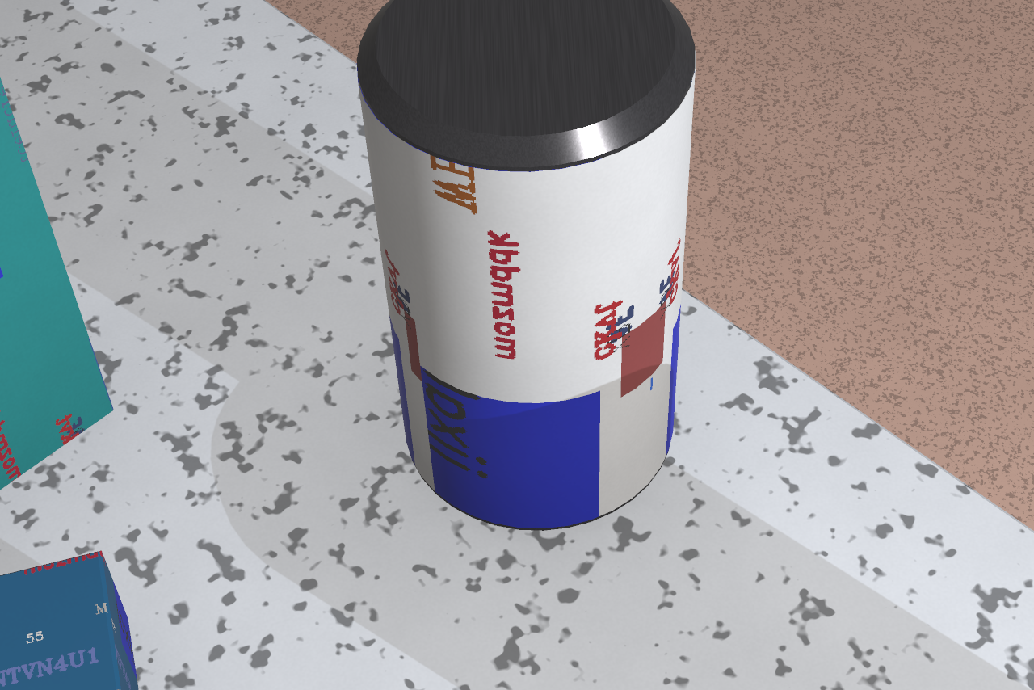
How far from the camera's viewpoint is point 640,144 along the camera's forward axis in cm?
30.5

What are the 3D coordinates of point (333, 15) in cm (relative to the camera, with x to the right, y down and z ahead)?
(-16.9, -30.2, 151.0)

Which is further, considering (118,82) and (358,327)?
(118,82)

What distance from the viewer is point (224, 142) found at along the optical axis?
48.5cm

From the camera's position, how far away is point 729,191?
133.9 cm

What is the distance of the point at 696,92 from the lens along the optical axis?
1.422 m

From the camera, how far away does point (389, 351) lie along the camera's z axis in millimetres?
428

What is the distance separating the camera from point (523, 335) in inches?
13.11

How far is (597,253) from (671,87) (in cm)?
3.5

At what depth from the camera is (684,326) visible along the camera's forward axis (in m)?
0.430

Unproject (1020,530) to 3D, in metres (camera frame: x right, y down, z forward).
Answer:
(0.118, 0.043, 0.384)

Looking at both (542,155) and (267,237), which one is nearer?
(542,155)

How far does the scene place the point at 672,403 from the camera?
0.386 metres

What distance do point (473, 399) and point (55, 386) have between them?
111 millimetres

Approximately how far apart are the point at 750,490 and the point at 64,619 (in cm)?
16.1

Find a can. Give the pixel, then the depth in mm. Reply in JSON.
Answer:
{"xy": [531, 243], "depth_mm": 313}

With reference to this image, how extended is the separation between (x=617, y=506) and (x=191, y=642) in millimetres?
103

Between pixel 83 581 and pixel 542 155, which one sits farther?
pixel 83 581
